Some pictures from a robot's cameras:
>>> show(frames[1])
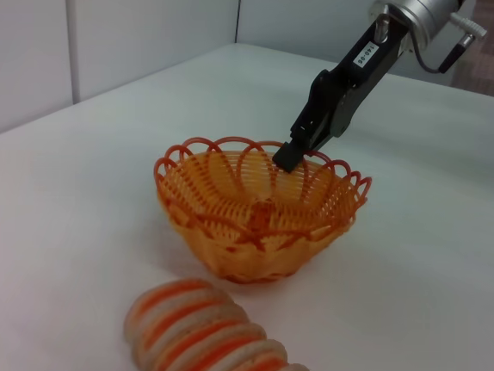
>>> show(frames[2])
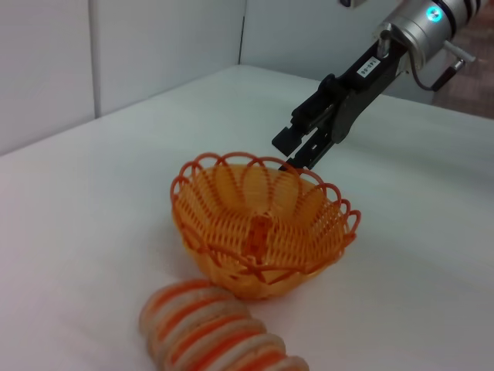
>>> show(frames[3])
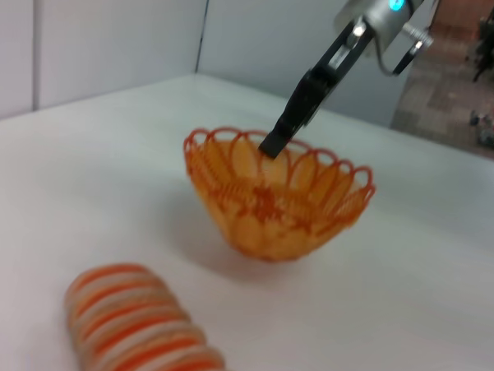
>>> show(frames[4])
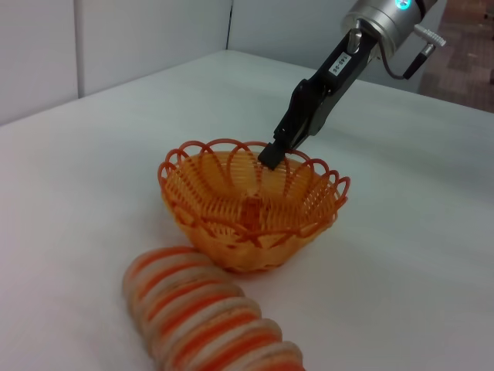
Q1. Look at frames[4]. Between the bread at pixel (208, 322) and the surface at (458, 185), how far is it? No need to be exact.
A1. 37 centimetres

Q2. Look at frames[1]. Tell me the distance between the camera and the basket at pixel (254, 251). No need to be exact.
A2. 29 centimetres

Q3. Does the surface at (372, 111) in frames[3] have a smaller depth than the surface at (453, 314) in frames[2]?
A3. nope

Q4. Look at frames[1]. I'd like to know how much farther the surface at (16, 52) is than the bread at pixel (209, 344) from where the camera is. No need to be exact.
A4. 24 centimetres

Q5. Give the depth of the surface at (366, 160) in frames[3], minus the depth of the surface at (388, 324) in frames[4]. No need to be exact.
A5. 36 centimetres

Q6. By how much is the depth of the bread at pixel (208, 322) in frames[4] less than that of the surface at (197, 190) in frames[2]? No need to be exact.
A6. 12 centimetres

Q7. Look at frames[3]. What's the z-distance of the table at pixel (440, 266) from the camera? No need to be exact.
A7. 44 centimetres

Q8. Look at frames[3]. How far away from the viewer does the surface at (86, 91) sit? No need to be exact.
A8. 65 centimetres

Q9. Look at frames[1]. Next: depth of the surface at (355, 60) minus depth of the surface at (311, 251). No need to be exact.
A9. 5 centimetres

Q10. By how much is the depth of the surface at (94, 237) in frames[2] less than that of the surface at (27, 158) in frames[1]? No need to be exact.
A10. 9 centimetres

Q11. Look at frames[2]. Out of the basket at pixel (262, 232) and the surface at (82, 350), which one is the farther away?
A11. the basket at pixel (262, 232)

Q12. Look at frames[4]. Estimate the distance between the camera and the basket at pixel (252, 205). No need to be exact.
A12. 40 centimetres

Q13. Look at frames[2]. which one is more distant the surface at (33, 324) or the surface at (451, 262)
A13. the surface at (451, 262)

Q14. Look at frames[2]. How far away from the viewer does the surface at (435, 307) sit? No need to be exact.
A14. 33 centimetres

